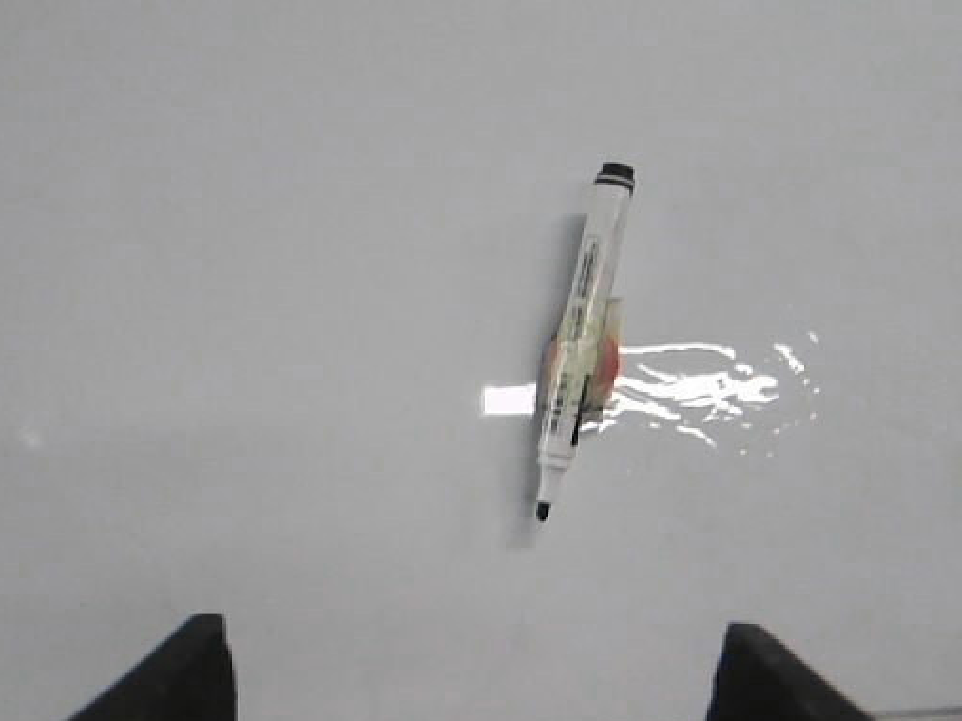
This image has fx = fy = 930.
Pick whichever of the black marker at <577, 390> and the whiteboard at <250, 286> is closer to the fingertips.
the black marker

